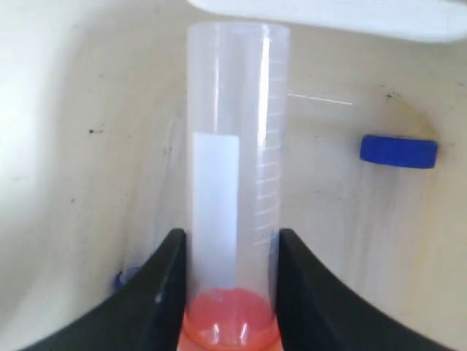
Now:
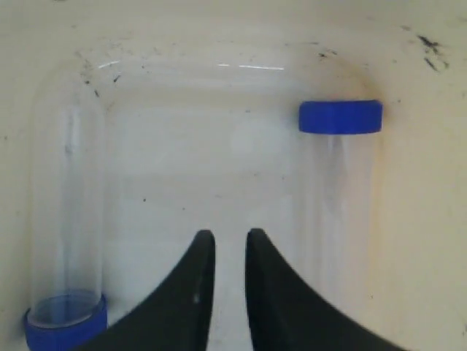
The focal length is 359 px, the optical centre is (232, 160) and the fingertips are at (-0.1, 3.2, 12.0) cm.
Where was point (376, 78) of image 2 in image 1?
[434, 122]
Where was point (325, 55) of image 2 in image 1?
[391, 96]
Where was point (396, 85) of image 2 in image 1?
[451, 130]
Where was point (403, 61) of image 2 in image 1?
[459, 110]
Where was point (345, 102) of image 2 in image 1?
[404, 139]
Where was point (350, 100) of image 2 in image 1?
[409, 138]
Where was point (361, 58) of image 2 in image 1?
[423, 103]
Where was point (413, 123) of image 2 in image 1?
[463, 165]
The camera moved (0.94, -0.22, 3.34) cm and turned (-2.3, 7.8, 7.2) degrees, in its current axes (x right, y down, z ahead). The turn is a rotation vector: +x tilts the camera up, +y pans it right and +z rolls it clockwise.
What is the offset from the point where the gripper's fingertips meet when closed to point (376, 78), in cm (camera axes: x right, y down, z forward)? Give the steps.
Match in image 1: (434, 122)
Lens distortion: small
With the camera's turn undone = (434, 122) rotated by (2.3, -7.8, -7.2) degrees = (368, 89)
Parallax in y = 89 - 78 = 11 px
Pixels from centre = 89 - 160 = -71 px
Depth = (focal length * move down - pixels from centre * move ahead) / parallax = (359 * (-0.22) - (-71) * 3.34) / 11 = (-78.98 - (-237.14)) / 11 = 158.16 / 11 = 14.4 cm
Right of the camera = (x - centre x) * depth / focal length = (376 - 232) * 14.4 / 359 = 5.8 cm
Down from the camera = (y - centre y) * depth / focal length = (78 - 160) * 14.4 / 359 = -3.3 cm
Offset = (right, down, depth) - fingertips = (5.8, -3.3, 14.4) - (-0.1, 3.2, 12.0) = (5.9, -6.5, 2.4) cm
Would closing now pinch that exact spot? no
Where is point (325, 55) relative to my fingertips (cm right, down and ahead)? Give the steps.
Match in image 1: (391, 96)
Lens distortion: small
With the camera's turn undone = (391, 96) rotated by (2.3, -7.8, -7.2) degrees = (327, 69)
Parallax in y = 69 - 55 = 14 px
Pixels from centre = 69 - 160 = -91 px
Depth = (focal length * move down - pixels from centre * move ahead) / parallax = (359 * (-0.22) - (-91) * 3.34) / 14 = (-78.98 - (-303.94)) / 14 = 224.96 / 14 = 16.1 cm
Right of the camera = (x - centre x) * depth / focal length = (325 - 232) * 16.1 / 359 = 4.2 cm
Down from the camera = (y - centre y) * depth / focal length = (55 - 160) * 16.1 / 359 = -4.7 cm
Offset = (right, down, depth) - fingertips = (4.2, -4.7, 16.1) - (-0.1, 3.2, 12.0) = (4.3, -7.9, 4.1) cm
Would closing now pinch that exact spot? no
